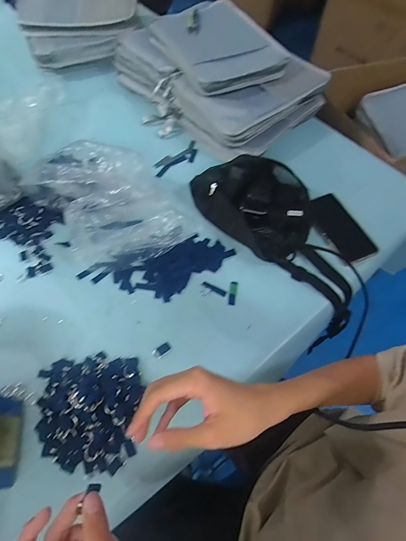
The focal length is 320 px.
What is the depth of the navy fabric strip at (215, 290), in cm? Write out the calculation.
Endpoints: (202, 283), (226, 294)
Physical size ~ 4.8 cm
Size in pixels = sqrt((226 - 202)**2 + (294 - 283)**2) = 26 px
Depth = focal length * physical size / size in pixels = 320 * 4.8 / 26 = 59.1 cm
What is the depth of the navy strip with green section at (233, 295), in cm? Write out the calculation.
Endpoints: (234, 281), (230, 305)
Physical size ~ 4.4 cm
Size in pixels = sqrt((234 - 230)**2 + (305 - 281)**2) = 24 px
Depth = focal length * physical size / size in pixels = 320 * 4.4 / 24 = 58.7 cm
